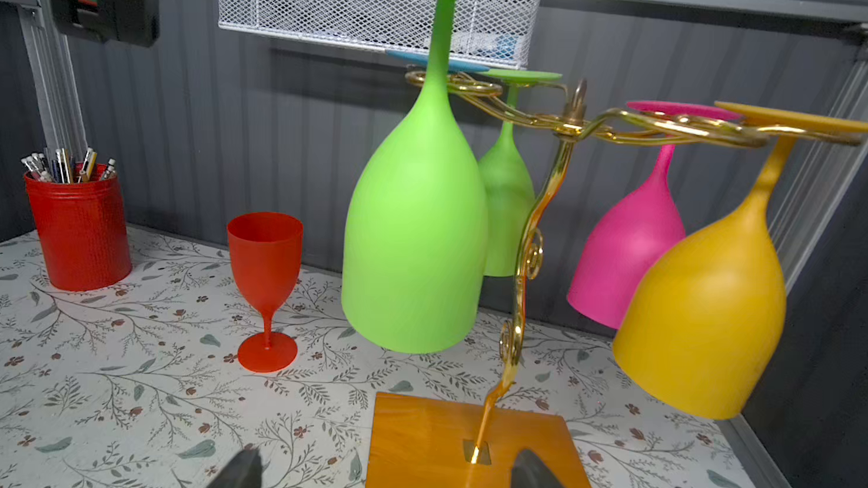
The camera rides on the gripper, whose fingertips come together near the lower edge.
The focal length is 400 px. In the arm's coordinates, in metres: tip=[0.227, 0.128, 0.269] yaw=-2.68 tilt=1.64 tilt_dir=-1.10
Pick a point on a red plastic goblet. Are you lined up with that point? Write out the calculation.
Red plastic goblet: at (268, 275)
Spot straight below the gripper: below the picture
Offset right in the picture ≈ -0.112 m
Offset up in the picture ≈ 0.317 m
Picture right, in the arm's axes = (cos(yaw), sin(yaw)) = (cos(-2.68), sin(-2.68)) = (-0.895, -0.445)
Picture up, in the arm's axes = (-sin(yaw), cos(yaw)) = (0.445, -0.895)
Move = offset right × picture right + offset up × picture up = -0.112 × (-0.895, -0.445) + 0.317 × (0.445, -0.895) = (0.241, -0.234) m
New position = tip + move = (0.227, 0.128) + (0.241, -0.234) = (0.468, -0.106) m
Length of the move = √(0.241² + (-0.234)²) = 0.336 m
Lined up (within 0.02 m)? 0.336 ≥ 0.02, so no
